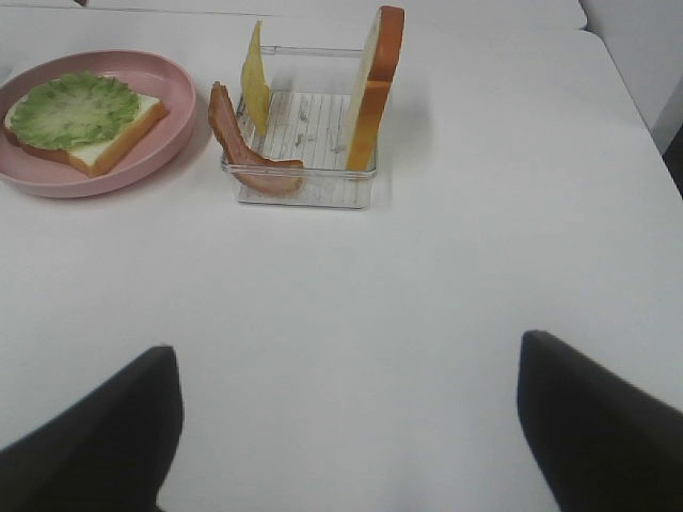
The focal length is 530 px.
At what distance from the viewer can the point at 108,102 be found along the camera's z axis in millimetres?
531

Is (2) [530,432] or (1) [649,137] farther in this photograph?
(1) [649,137]

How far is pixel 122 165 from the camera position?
508mm

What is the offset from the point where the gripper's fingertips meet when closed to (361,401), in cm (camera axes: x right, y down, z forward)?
(1.3, 8.1, 24.5)

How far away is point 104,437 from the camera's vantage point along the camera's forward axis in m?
0.085

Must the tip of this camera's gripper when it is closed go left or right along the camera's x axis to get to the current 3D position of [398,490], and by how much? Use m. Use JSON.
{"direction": "right", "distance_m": 0.035}

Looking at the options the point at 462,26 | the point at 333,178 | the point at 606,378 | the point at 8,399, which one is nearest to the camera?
the point at 606,378

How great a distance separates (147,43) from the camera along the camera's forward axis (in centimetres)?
64.8

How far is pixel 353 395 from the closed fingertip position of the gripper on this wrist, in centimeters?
26.0

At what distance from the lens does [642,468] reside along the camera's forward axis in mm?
75

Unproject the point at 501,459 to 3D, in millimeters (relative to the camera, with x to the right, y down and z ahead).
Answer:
(101, 141, 342)

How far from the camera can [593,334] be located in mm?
401

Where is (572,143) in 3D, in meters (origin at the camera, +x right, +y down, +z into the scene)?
(0.232, -0.094, 0.540)

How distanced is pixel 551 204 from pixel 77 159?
431 millimetres

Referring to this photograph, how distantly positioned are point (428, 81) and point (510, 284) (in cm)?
28.1

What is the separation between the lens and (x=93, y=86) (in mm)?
547

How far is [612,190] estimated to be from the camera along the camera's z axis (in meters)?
0.499

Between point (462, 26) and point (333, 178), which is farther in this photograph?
point (462, 26)

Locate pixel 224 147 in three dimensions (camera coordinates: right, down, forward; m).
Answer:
(-0.098, -0.075, 0.449)

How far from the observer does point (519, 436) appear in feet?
1.152

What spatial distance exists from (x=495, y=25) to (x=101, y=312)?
1.876ft

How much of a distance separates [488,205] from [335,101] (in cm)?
20.7

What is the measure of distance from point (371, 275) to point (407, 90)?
25.9cm

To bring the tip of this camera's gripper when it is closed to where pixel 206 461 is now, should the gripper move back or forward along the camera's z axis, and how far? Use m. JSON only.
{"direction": "forward", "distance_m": 0.219}

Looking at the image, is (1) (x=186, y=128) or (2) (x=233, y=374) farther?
(1) (x=186, y=128)

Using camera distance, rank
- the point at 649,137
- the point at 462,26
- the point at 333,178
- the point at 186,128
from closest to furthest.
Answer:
1. the point at 333,178
2. the point at 186,128
3. the point at 649,137
4. the point at 462,26

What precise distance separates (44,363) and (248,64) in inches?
12.08
